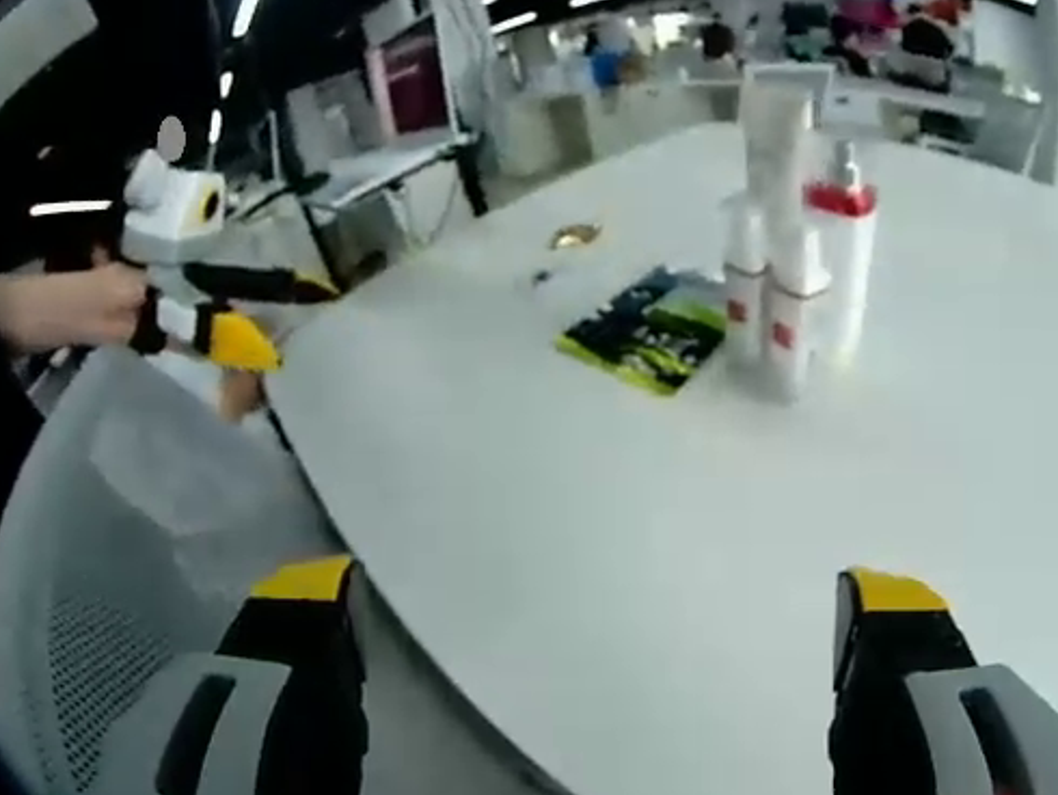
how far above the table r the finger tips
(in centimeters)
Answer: The drop is 8.8 centimetres.
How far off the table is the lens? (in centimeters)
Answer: It's 20.9 centimetres up.
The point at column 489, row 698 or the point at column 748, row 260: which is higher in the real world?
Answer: It's the point at column 748, row 260.
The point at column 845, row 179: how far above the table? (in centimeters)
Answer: Its height is 13.4 centimetres.
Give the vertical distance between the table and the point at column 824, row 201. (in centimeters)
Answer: Its height is 12.1 centimetres.
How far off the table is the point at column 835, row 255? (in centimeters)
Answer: Its height is 9.1 centimetres.
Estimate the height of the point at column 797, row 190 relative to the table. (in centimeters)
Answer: Its height is 12.3 centimetres.
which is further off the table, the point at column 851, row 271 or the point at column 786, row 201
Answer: It's the point at column 786, row 201.
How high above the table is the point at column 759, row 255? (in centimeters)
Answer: Its height is 9.1 centimetres.
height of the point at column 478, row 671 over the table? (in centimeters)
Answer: It's 0.0 centimetres up.
